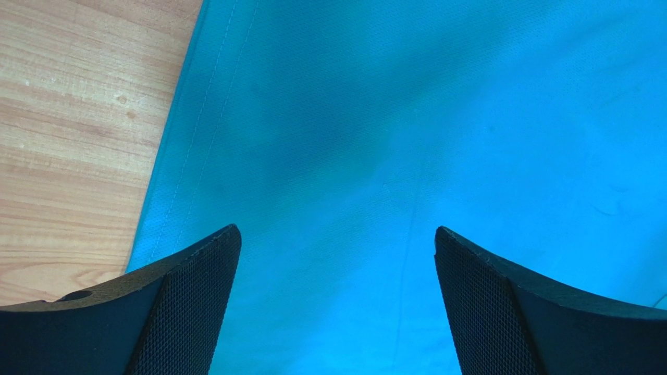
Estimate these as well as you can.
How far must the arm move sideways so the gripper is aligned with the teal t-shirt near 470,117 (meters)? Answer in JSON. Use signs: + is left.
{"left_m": -0.076}
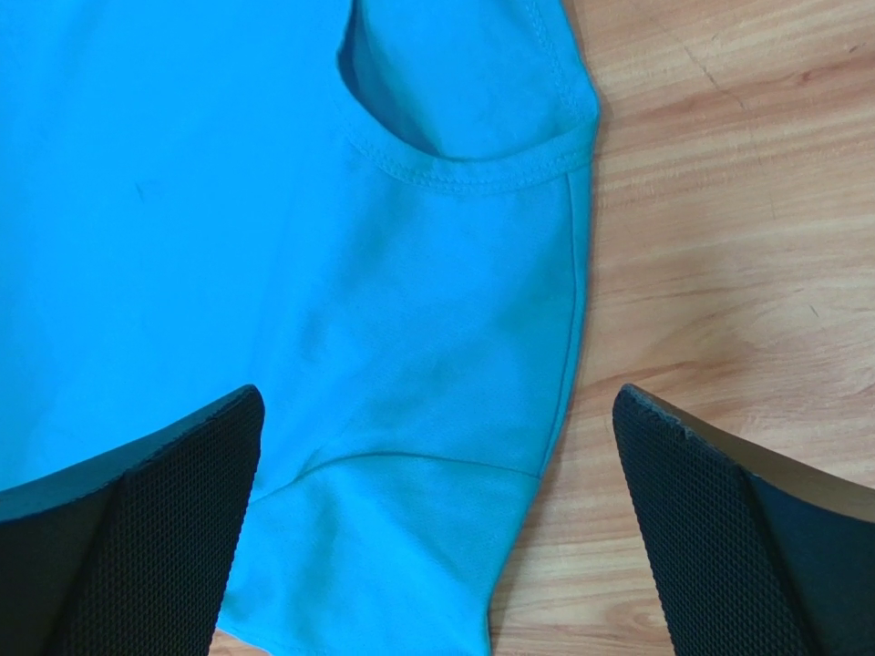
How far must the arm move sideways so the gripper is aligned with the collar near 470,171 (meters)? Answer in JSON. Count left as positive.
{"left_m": -0.011}
